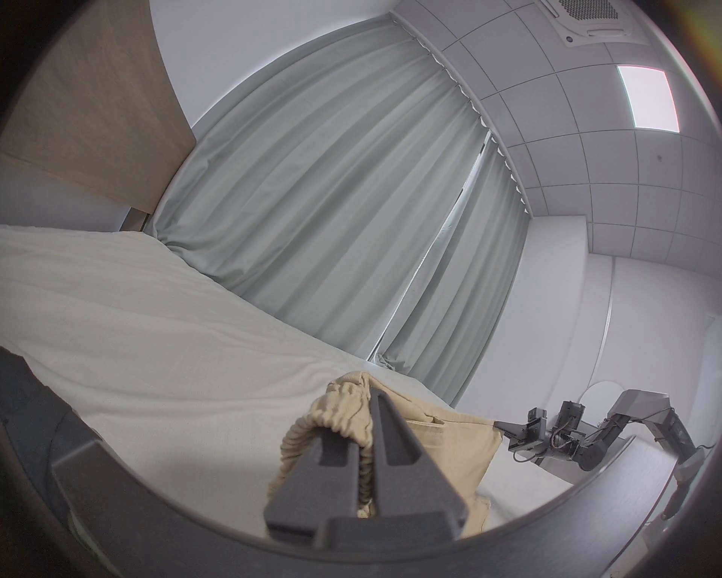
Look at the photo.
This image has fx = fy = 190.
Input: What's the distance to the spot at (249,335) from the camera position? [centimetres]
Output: 52.9 cm.
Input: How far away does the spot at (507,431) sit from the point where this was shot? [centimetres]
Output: 26.4 cm.
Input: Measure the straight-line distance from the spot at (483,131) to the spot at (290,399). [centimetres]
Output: 257.0 cm.
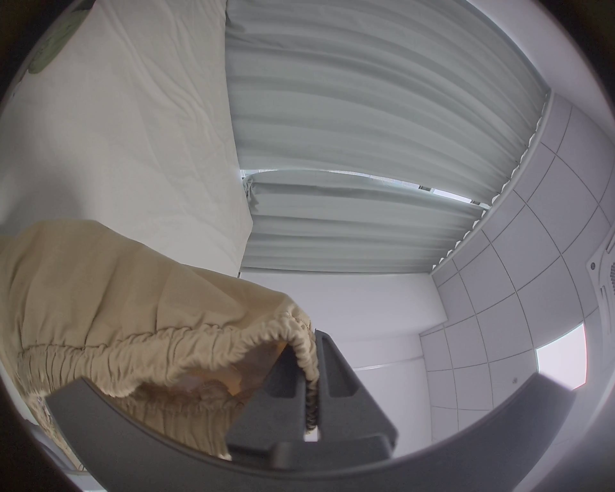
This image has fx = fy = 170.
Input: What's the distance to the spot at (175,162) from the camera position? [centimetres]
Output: 45.0 cm.
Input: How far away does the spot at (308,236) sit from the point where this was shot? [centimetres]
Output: 167.5 cm.
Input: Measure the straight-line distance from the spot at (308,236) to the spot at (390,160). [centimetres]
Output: 101.1 cm.
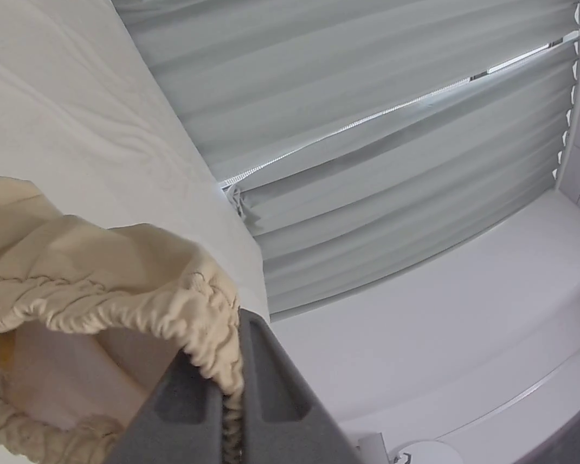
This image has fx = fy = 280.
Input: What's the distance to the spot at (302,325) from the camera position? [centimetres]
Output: 224.9 cm.
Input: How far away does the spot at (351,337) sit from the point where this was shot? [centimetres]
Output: 213.0 cm.
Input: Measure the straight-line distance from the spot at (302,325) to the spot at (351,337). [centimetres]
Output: 37.9 cm.
